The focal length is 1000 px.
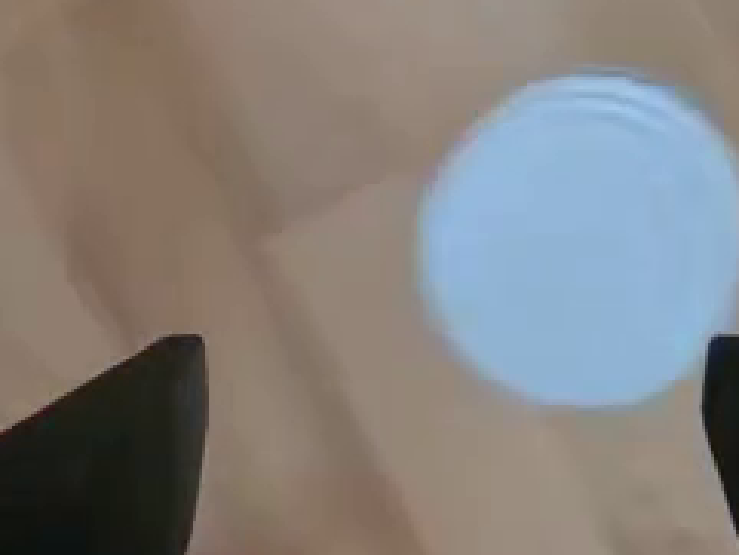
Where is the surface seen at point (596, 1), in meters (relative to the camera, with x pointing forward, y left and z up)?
(0.215, -0.050, 0.060)

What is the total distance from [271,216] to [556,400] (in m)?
0.123

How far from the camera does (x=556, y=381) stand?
0.450 ft

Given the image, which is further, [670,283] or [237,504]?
[237,504]

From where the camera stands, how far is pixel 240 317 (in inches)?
9.99

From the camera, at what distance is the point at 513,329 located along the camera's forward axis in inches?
5.40

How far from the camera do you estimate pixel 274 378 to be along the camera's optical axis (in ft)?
0.835

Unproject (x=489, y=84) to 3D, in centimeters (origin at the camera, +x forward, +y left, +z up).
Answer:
(22.5, -2.7, 4.4)

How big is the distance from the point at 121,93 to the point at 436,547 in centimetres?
13.8

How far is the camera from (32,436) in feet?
0.262

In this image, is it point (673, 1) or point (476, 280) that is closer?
point (476, 280)

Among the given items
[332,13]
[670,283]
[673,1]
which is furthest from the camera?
[332,13]

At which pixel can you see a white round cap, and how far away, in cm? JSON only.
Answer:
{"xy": [584, 237], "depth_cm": 13.3}

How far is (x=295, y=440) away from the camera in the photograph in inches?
10.09

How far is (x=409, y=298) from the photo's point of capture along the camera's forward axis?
0.790 feet

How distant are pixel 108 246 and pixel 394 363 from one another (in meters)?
0.080

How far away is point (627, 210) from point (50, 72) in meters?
0.175

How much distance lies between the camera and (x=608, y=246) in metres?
0.132
